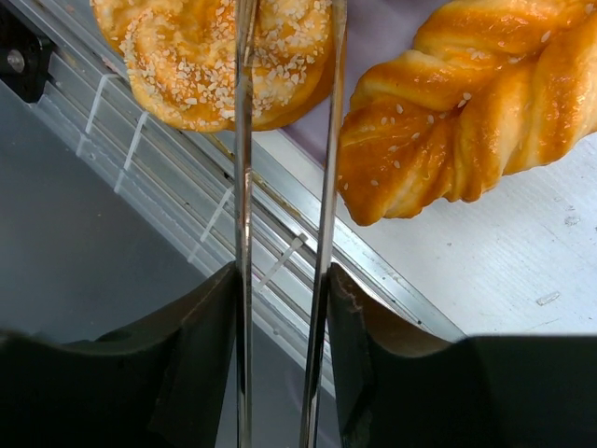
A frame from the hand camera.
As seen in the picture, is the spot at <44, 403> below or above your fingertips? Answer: Below.
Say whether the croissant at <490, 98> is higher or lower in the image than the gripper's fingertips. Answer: Higher.
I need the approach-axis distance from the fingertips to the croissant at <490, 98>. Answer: Approximately 7.2 cm.
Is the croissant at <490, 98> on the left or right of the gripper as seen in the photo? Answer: Right.
